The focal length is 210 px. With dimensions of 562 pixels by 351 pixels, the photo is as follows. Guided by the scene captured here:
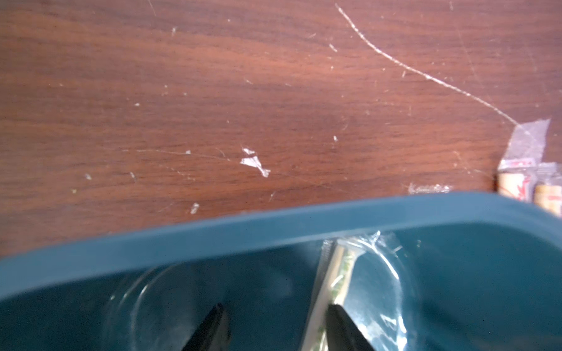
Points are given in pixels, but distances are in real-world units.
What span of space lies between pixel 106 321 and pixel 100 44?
0.366 ft

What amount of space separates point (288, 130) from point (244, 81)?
0.030 meters

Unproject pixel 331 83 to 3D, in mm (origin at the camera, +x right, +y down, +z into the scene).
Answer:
(24, -42, 106)

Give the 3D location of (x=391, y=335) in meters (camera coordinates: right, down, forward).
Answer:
(0.054, 0.073, 0.099)

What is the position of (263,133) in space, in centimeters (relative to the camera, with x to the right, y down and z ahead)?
(-0.8, -1.8, 10.0)

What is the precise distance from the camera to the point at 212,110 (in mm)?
98

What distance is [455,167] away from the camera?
0.113 m

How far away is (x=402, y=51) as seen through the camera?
0.113m

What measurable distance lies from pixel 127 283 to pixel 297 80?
4.49 inches

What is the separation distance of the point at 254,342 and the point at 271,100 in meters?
0.106

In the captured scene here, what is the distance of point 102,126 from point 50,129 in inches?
0.79

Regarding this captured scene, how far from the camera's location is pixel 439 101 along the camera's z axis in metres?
0.114

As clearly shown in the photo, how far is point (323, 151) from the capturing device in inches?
4.09

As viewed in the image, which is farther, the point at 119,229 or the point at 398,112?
the point at 398,112

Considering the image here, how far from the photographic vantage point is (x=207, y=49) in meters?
0.099

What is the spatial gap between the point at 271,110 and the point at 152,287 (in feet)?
0.302

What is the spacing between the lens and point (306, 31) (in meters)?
0.106

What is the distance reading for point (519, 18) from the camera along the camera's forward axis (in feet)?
0.404

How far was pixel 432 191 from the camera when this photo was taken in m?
0.110
